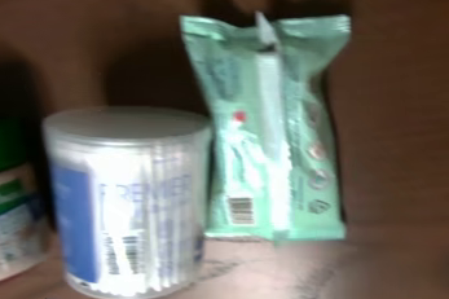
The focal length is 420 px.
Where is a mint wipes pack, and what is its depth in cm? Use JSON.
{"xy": [262, 62], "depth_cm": 20.5}
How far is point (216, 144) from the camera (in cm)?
22.0
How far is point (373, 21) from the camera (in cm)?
22.7
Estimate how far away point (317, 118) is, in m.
0.22
